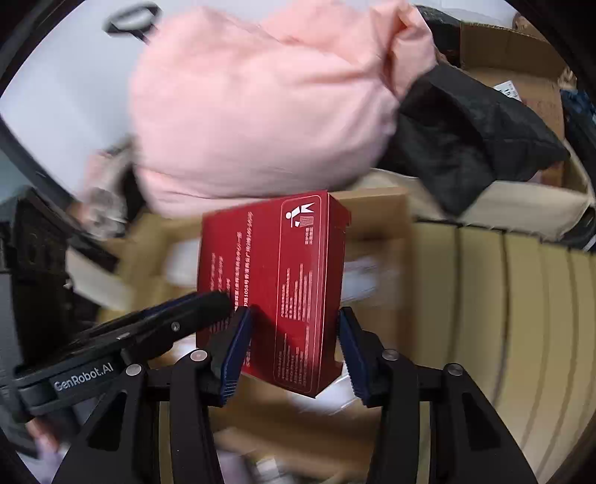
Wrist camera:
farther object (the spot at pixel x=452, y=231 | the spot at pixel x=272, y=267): The spot at pixel x=452, y=231.
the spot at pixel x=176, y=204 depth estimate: 306 mm.
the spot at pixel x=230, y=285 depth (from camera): 147 mm.
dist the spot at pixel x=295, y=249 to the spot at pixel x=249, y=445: 144 mm.
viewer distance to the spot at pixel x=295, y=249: 125 mm.
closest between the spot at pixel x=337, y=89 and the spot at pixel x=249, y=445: The spot at pixel x=249, y=445.
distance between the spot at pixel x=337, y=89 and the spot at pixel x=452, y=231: 185 mm.
